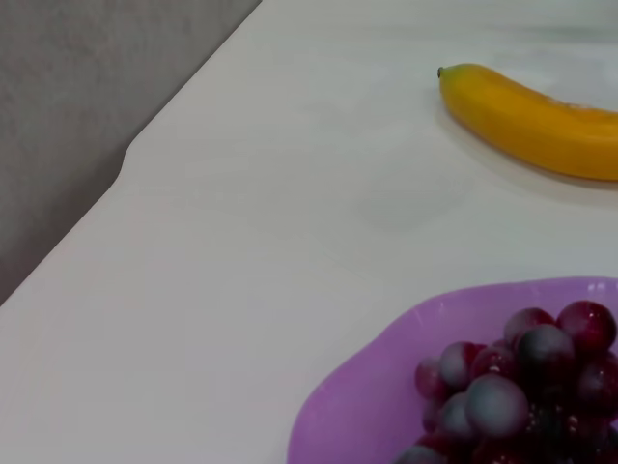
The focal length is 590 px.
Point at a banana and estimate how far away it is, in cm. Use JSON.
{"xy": [567, 139], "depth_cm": 33.0}
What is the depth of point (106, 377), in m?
0.35
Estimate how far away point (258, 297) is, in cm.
35.8
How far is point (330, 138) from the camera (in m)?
0.44
